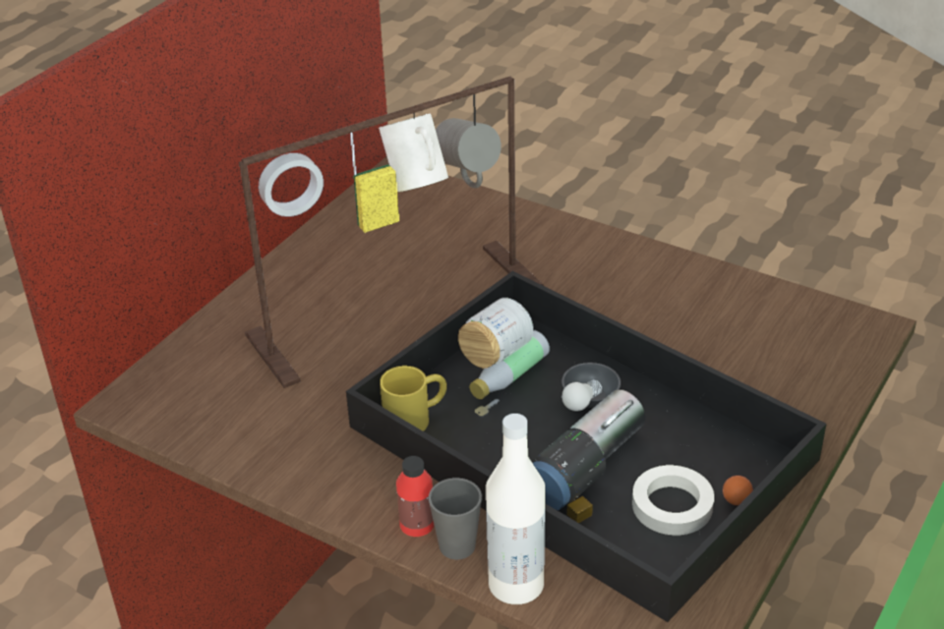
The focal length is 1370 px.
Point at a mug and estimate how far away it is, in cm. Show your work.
Pixel: (468, 146)
Edges: (450, 164), (487, 125)
Span in the image = √((487 − 450)² + (164 − 125)²) = 54 px
Real span ≈ 8.9 cm
Distance = focal length × real span / span in the image = 1370 × 8.9 / 54 = 225.8 cm
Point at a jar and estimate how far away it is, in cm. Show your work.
Pixel: (496, 333)
Edges: (464, 354), (526, 312)
Span in the image = √((526 − 464)² + (354 − 312)²) = 75 px
Real span ≈ 11.8 cm
Distance = focal length × real span / span in the image = 1370 × 11.8 / 75 = 215.5 cm
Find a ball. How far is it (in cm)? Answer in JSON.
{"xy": [737, 489], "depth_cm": 195.6}
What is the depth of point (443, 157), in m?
2.29
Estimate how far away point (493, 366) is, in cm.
216.9
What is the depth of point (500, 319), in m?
2.13
